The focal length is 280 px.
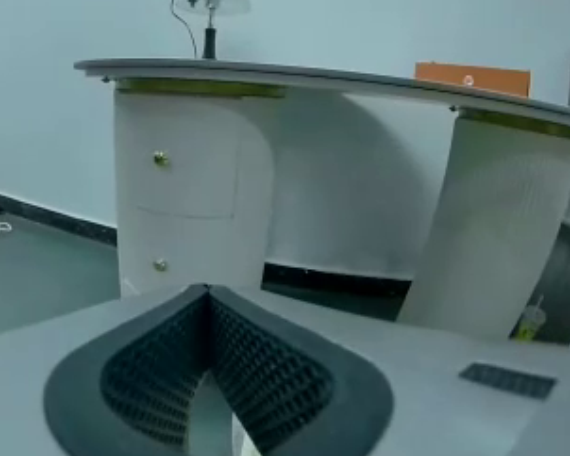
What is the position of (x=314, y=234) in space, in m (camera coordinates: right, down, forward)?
(0.106, 0.025, 1.081)

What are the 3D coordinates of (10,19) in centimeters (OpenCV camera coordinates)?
(-120.2, -87.9, 65.8)

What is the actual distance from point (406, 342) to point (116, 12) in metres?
1.188

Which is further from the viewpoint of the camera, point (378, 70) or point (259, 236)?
point (378, 70)

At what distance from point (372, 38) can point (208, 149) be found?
714 mm

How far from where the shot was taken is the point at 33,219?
1.090m

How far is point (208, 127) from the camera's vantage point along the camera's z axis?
1.442ft

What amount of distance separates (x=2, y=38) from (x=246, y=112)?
137.1 cm

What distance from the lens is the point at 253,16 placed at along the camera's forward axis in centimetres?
75.3

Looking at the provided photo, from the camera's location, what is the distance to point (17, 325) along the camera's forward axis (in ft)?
2.097

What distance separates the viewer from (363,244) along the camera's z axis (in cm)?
109.8

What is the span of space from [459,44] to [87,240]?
64.85 inches

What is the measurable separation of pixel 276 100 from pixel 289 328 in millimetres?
507

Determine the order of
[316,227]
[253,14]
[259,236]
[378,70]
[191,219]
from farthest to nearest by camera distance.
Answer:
1. [316,227]
2. [378,70]
3. [253,14]
4. [259,236]
5. [191,219]

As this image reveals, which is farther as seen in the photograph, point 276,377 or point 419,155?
point 419,155

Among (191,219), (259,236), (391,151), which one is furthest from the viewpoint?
(391,151)

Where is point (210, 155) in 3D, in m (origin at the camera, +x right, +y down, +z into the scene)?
(-0.124, -0.121, 0.463)

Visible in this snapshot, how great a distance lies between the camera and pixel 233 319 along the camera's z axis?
0.101 meters

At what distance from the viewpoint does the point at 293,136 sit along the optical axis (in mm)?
924

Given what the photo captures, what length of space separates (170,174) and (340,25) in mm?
742

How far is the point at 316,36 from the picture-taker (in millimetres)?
790

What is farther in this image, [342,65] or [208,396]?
[342,65]

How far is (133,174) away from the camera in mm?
472
